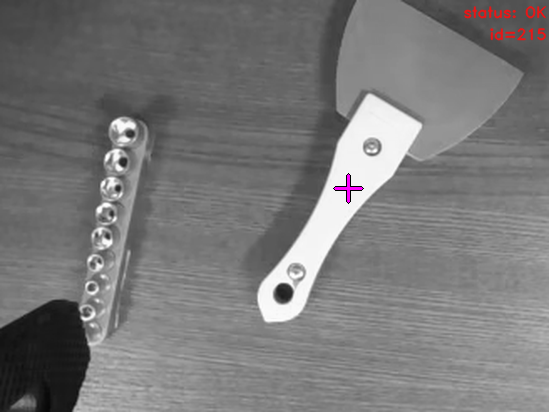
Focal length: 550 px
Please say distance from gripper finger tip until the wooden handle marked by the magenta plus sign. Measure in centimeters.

I estimate 18.8 centimetres.

